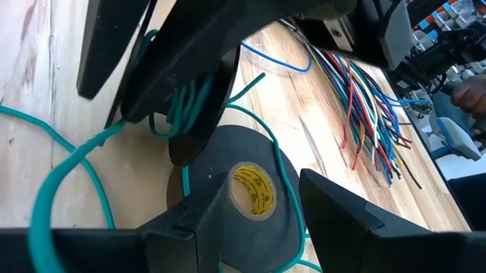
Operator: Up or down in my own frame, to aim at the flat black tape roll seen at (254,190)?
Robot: down
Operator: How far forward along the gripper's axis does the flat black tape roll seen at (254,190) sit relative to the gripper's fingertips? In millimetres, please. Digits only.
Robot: 20
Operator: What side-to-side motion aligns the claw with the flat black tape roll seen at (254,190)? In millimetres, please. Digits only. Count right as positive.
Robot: -5
